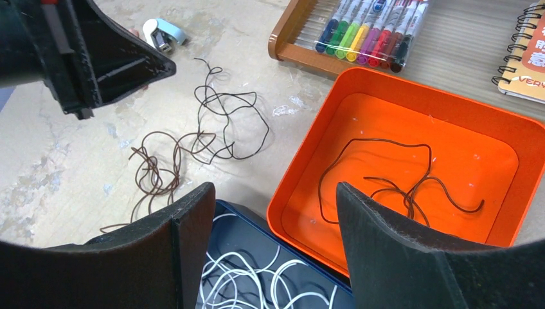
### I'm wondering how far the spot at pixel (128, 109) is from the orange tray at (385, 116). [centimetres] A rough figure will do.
37 cm

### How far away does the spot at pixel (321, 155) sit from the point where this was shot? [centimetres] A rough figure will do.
32 cm

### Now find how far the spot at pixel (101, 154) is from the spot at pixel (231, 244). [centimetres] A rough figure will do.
26 cm

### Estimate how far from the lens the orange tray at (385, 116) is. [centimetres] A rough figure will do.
31 cm

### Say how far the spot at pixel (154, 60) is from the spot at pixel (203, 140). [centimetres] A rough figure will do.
15 cm

